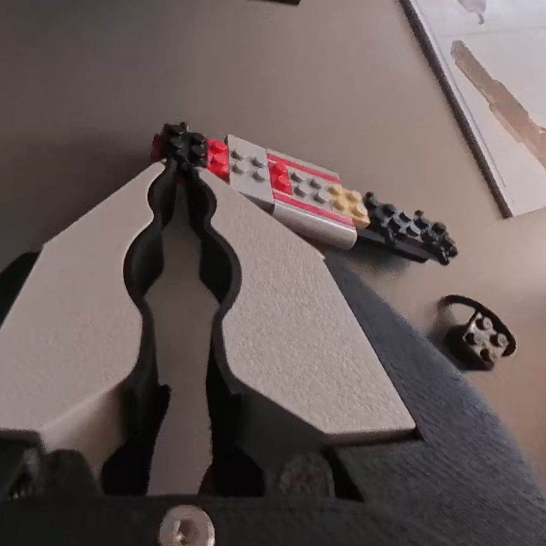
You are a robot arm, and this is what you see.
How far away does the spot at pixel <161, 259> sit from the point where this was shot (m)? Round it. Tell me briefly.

The distance between the lens and the spot at pixel <161, 259> is 0.12 metres.

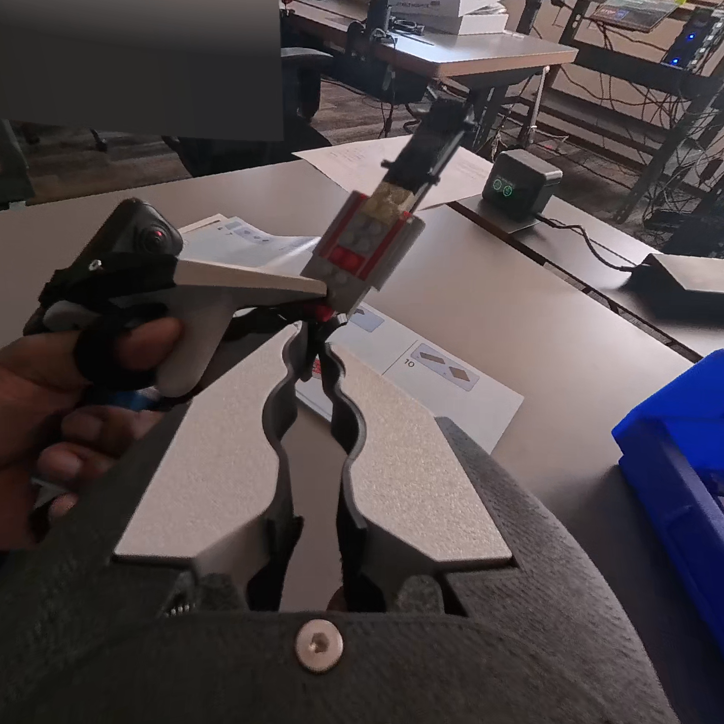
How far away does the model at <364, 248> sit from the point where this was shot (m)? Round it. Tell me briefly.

The distance between the lens and the model at <364, 248> is 0.17 metres.

